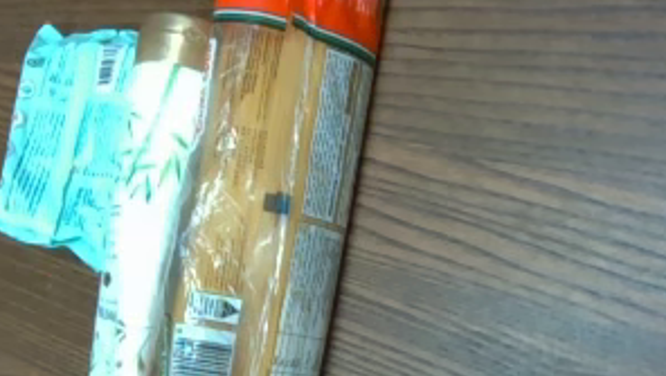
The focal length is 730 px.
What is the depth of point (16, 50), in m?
0.44
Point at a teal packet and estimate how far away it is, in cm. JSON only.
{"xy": [50, 197], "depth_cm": 37.8}
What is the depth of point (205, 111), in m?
0.32
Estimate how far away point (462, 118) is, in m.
0.33
